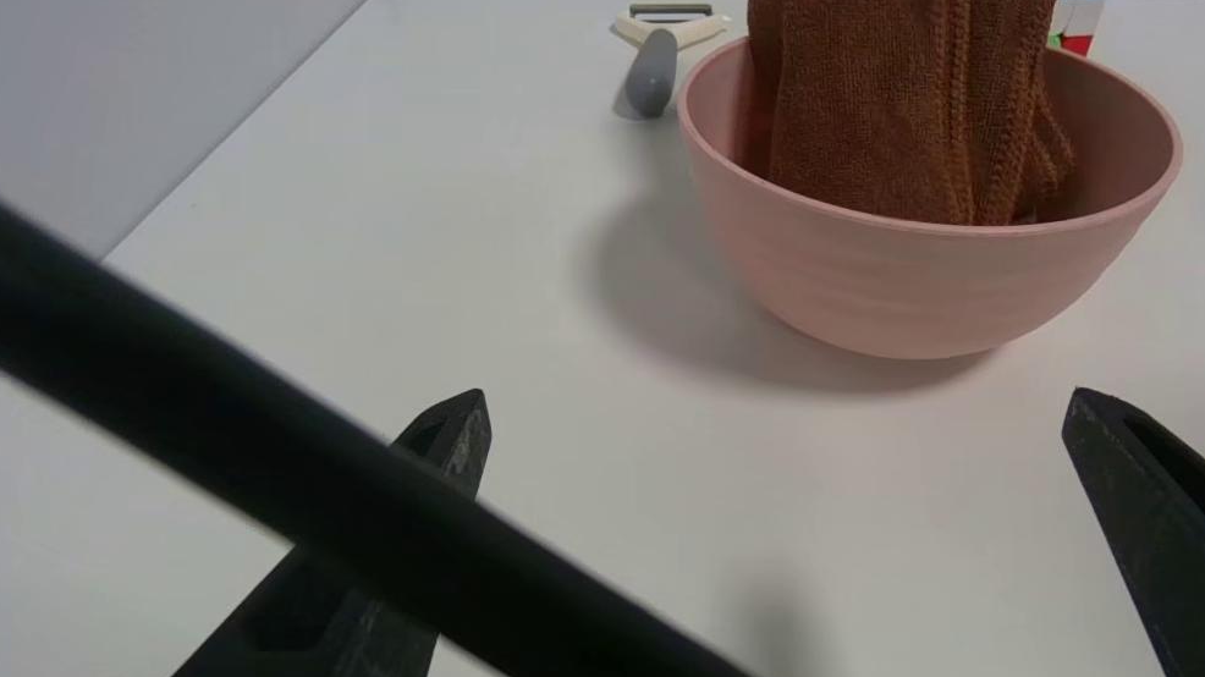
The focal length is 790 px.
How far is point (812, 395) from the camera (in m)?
0.255
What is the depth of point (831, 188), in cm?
25.1
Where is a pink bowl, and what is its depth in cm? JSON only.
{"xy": [907, 290], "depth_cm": 20.5}
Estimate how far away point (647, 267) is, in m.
0.307
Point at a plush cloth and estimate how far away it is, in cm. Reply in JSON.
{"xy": [902, 110], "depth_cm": 24.5}
